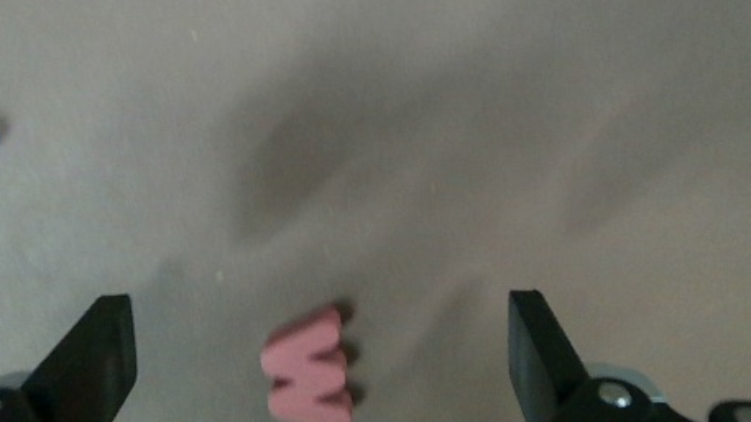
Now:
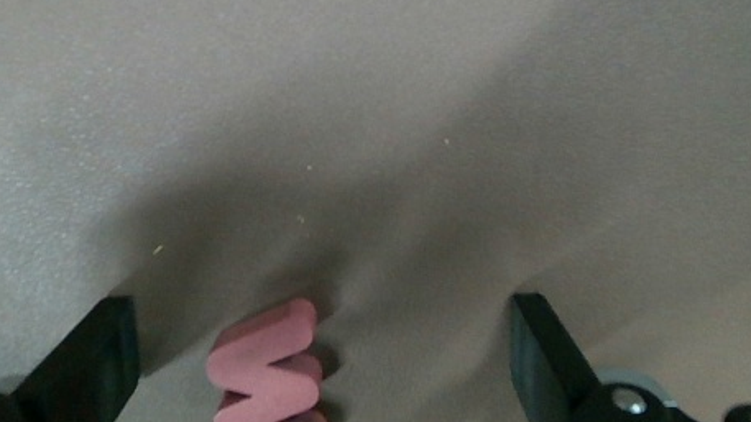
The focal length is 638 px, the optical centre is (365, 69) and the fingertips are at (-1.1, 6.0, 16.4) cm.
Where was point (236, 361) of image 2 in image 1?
[282, 356]
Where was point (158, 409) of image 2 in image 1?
[225, 394]
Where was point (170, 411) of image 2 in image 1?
[235, 393]
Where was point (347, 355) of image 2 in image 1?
[366, 348]
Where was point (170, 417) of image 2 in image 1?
[235, 398]
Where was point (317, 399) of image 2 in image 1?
[344, 383]
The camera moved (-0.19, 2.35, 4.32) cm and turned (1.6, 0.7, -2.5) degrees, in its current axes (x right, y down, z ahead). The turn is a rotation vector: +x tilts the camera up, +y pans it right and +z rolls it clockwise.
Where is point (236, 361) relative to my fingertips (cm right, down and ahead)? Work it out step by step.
In image 1: (282, 356)
Lens distortion: small
Without the rotation = (282, 356) rotated by (-1.6, -0.7, 2.5) degrees = (260, 374)
Shift in x = 260 − 236 = 24 px
Pixels from centre = 260 − 365 = -105 px
Depth = (focal length × move right − pixels from centre × move ahead) / shift = (638 × (-0.19) − (-105) × 4.32) / 24 = (-121.22 − (-453.6)) / 24 = 332.38 / 24 = 13.8 cm
Right of the camera = (x − centre x) × depth / focal length = (236 − 365) × 13.8 / 638 = -2.8 cm
Down from the camera = (y − centre y) × depth / focal length = (361 − 69) × 13.8 / 638 = 6.3 cm
From the fingertips = (right, down, depth) − fingertips = (-2.8, 6.3, 13.8) − (-1.1, 6.0, 16.4) = (-1.7, 0.3, -2.6) cm
Between the fingers? yes
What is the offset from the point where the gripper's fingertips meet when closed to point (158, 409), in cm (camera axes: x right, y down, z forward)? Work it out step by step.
In image 1: (225, 394)
Lens distortion: small
Without the rotation = (225, 394) rotated by (-1.6, -0.7, 2.5) degrees = (200, 411)
Shift in x = 200 − 158 = 42 px
Pixels from centre = 200 − 365 = -165 px
Depth = (focal length × move right − pixels from centre × move ahead) / shift = (638 × (-0.19) − (-165) × 4.32) / 42 = (-121.22 − (-712.8)) / 42 = 591.58 / 42 = 14.1 cm
Right of the camera = (x − centre x) × depth / focal length = (158 − 365) × 14.1 / 638 = -4.6 cm
Down from the camera = (y − centre y) × depth / focal length = (409 − 69) × 14.1 / 638 = 7.5 cm
From the fingertips = (right, down, depth) − fingertips = (-4.6, 7.5, 14.1) − (-1.1, 6.0, 16.4) = (-3.5, 1.5, -2.3) cm
Between the fingers? maybe
